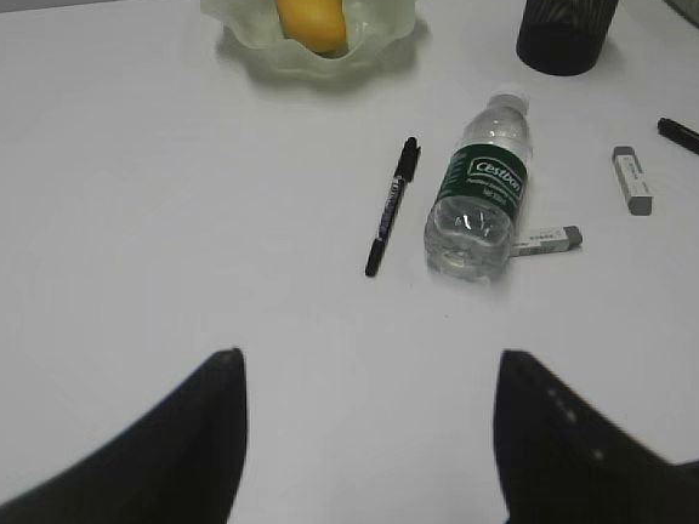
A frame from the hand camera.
Looking through the camera, the spot at (651, 3) is about 624 mm away.
From the viewpoint of this photo, the spot at (640, 320) is 397 mm away.
Looking through the camera, the spot at (118, 516) is about 68 mm away.
